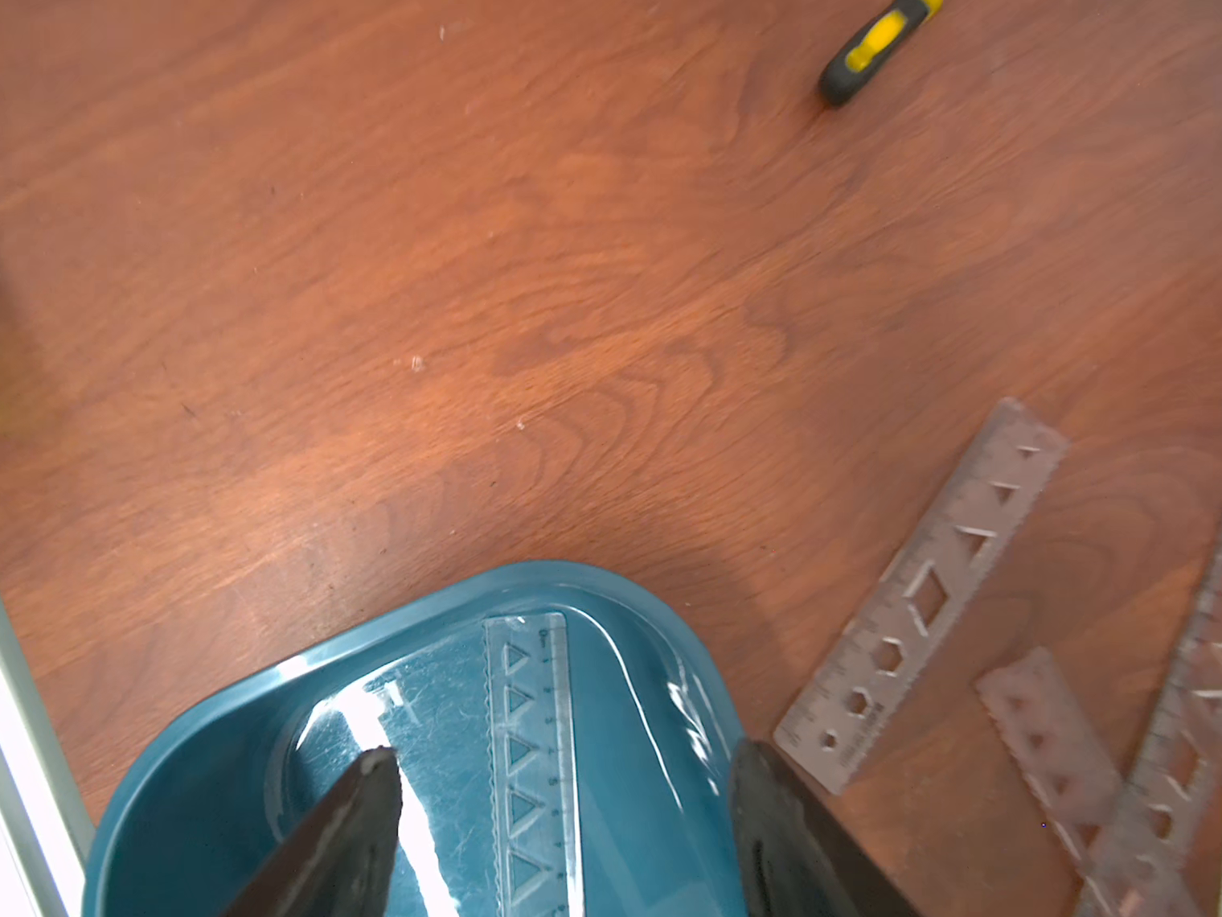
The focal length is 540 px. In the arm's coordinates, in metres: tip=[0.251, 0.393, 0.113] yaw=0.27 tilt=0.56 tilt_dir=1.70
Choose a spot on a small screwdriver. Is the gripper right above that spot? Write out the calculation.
Small screwdriver: at (882, 35)
Spot straight below the gripper: (554, 649)
Error right in the picture ≈ 0.125 m
Error up in the picture ≈ 0.221 m
Picture right, in the arm's axes = (cos(yaw), sin(yaw)) = (cos(0.27), sin(0.27)) = (0.964, 0.267)
Picture up, in the arm's axes = (-sin(yaw), cos(yaw)) = (-0.267, 0.964)
Move = error right × picture right + error up × picture up = 0.125 × (0.964, 0.267) + 0.221 × (-0.267, 0.964) = (0.061, 0.246) m
New position = tip + move = (0.251, 0.393) + (0.061, 0.246) = (0.312, 0.639) m
Distance to move = √(0.061² + 0.246²) = 0.253 m
Lined up (within 0.02 m)? 0.253 ≥ 0.02, so no
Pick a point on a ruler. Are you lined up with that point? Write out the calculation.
Ruler: at (887, 643)
Spot straight below the gripper: (554, 649)
Error right in the picture ≈ 0.129 m
Error up in the picture ≈ 0.001 m
Picture right, in the arm's axes = (cos(yaw), sin(yaw)) = (cos(0.27), sin(0.27)) = (0.964, 0.267)
Picture up, in the arm's axes = (-sin(yaw), cos(yaw)) = (-0.267, 0.964)
Move = error right × picture right + error up × picture up = 0.129 × (0.964, 0.267) + 0.001 × (-0.267, 0.964) = (0.124, 0.035) m
New position = tip + move = (0.251, 0.393) + (0.124, 0.035) = (0.375, 0.428) m
Distance to move = √(0.124² + 0.035²) = 0.129 m
Lined up (within 0.02 m)? 0.129 ≥ 0.02, so no
